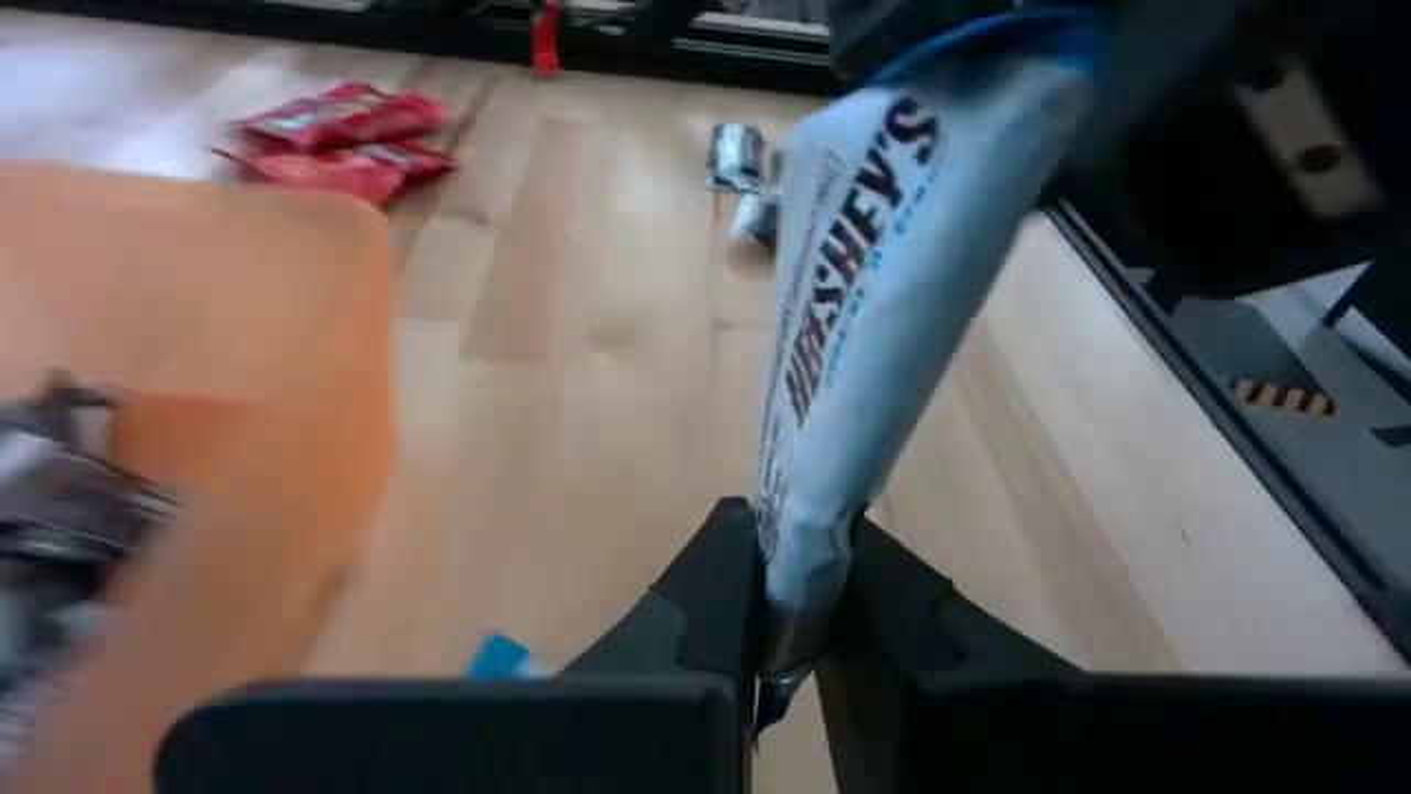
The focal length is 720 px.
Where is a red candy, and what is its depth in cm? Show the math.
Pixel: (356, 113)
Edge pixels: (246, 129), (436, 102)
Apparent span = sqrt((436 - 246)^2 + (129 - 102)^2) = 192 px
Physical span ≈ 9.0 cm
Distance from the camera = focal length * physical span / apparent span = 720 * 9.0 / 192 = 33.8 cm
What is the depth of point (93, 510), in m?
0.15
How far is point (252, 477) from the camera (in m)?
0.13
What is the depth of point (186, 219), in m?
0.18
